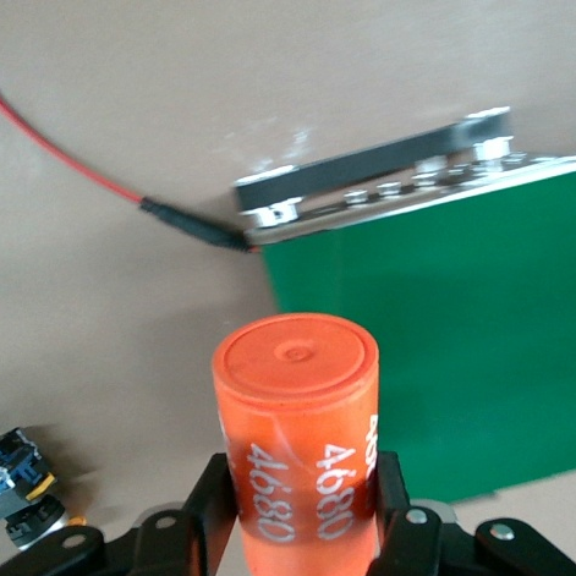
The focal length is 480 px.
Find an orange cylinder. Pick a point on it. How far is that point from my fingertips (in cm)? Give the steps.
Where the fingertips would meet: pixel (305, 477), depth ≈ 16.4 cm
Orange cylinder: pixel (295, 373), depth ≈ 12.2 cm
Ahead = object depth - fingertip depth = 12.2 - 16.4 = -4.2 cm
Right of the fingertips ≈ 0.0 cm
Down from the fingertips ≈ -4.3 cm
Total distance = √(ahead² + right² + down²) = √((-4.2)² + 0.0² + (-4.3)²) = 6.0 cm
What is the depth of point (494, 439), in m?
0.225
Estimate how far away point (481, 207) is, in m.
0.190
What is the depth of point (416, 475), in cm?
23.0
